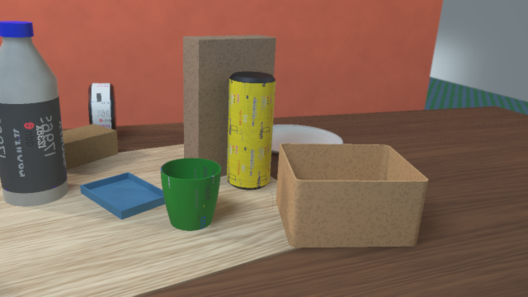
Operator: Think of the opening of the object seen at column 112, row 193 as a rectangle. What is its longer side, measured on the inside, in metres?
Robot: Approx. 0.082 meters
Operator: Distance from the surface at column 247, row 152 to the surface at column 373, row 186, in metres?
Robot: Approx. 0.163 meters
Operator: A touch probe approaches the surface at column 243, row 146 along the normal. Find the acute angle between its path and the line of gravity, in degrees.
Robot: Approx. 90°
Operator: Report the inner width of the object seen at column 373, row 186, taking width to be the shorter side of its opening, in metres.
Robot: Approx. 0.102 meters
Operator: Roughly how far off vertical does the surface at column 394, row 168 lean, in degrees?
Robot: Approx. 0°
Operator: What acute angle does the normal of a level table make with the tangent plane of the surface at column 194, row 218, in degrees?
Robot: Approx. 12°
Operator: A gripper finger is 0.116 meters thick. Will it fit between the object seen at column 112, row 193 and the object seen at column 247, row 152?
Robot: No
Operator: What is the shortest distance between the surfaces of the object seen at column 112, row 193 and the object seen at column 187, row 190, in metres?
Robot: Approx. 0.024 meters
